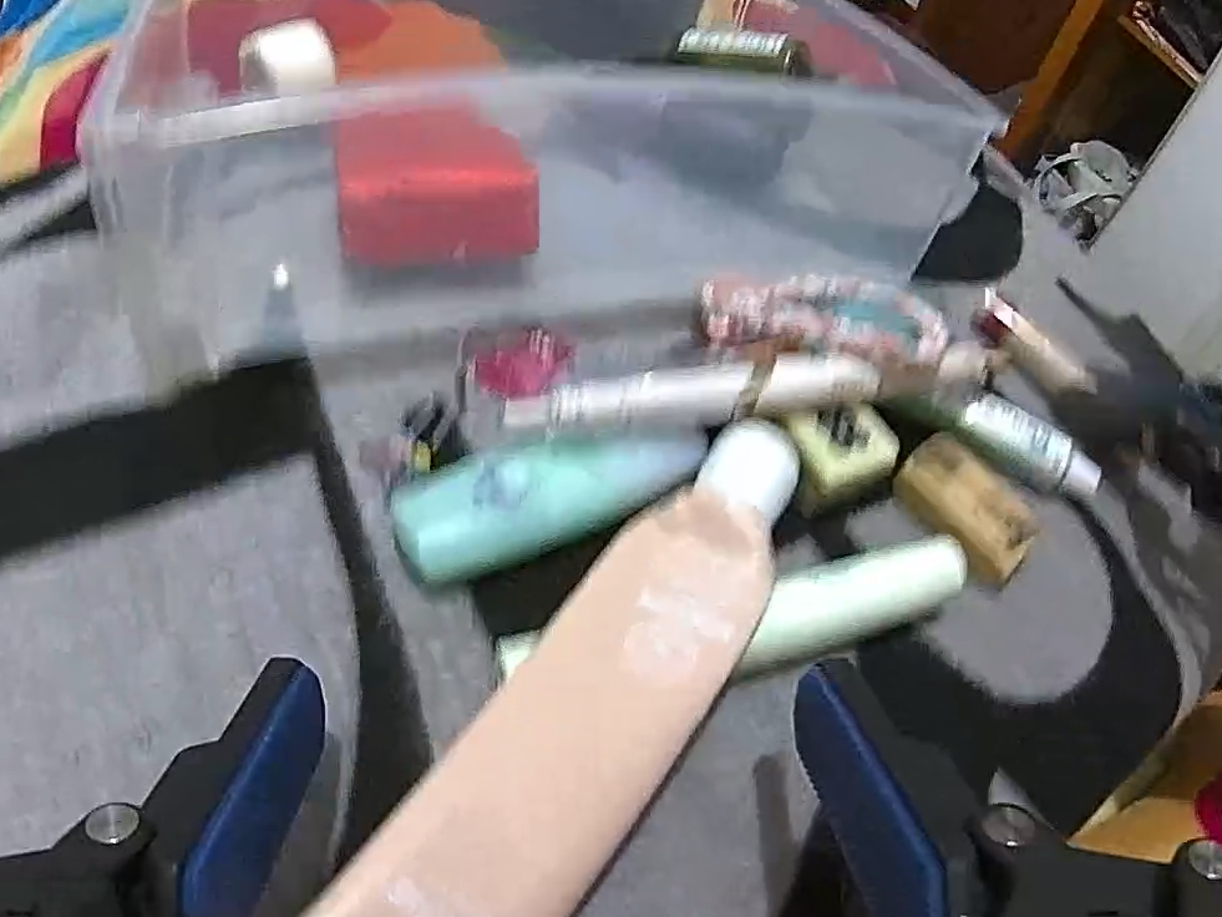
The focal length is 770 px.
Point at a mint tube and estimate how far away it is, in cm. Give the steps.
Position in the image: (536, 502)
Edge pixels: (398, 542), (704, 440)
Size in pixels = √((704 - 398)² + (542 - 440)²) = 323 px
Actual size ≈ 7.0 cm
Depth = focal length × actual size / size in pixels = 770 × 7.0 / 323 = 16.7 cm
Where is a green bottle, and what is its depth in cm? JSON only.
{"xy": [735, 47], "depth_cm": 25.3}
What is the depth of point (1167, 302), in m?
1.06
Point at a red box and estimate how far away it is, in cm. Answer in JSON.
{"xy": [436, 203], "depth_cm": 16.8}
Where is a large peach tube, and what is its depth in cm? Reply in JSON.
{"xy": [586, 739], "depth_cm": 11.5}
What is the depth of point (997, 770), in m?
0.14
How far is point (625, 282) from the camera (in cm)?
21.0
